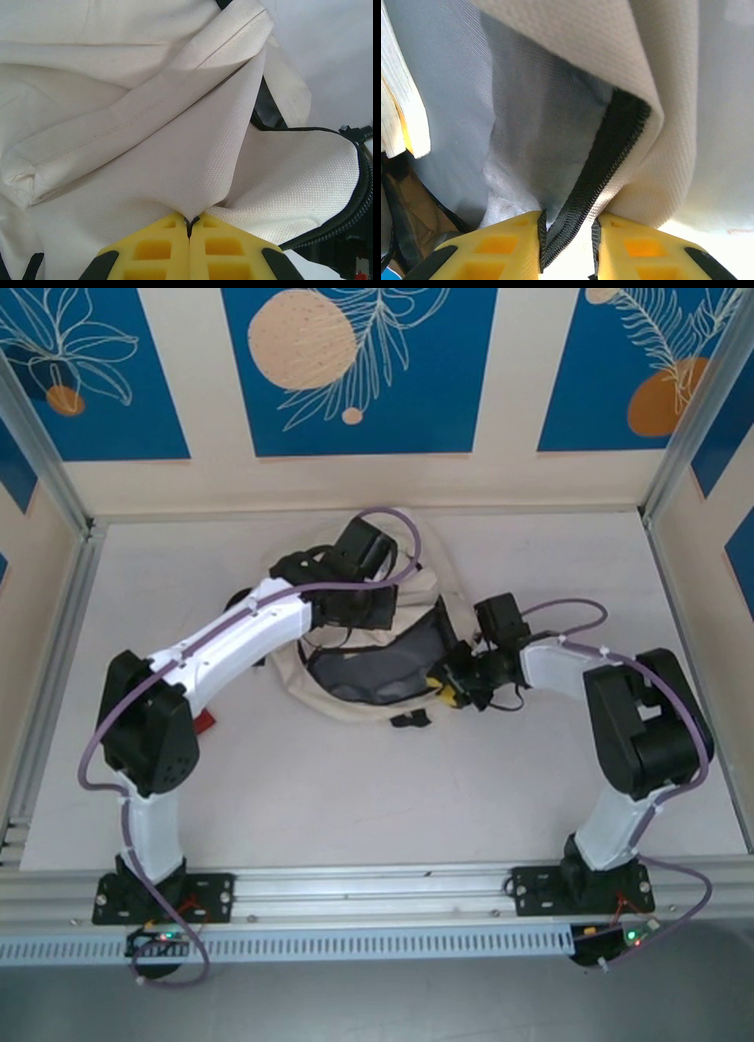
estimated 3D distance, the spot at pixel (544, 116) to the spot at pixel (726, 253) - 8.0cm
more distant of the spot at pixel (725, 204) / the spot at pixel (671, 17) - The spot at pixel (725, 204)
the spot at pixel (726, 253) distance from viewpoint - 7.8cm
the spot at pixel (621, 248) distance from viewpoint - 6.3cm
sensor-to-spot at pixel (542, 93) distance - 7.9cm
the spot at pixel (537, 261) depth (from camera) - 8.3cm
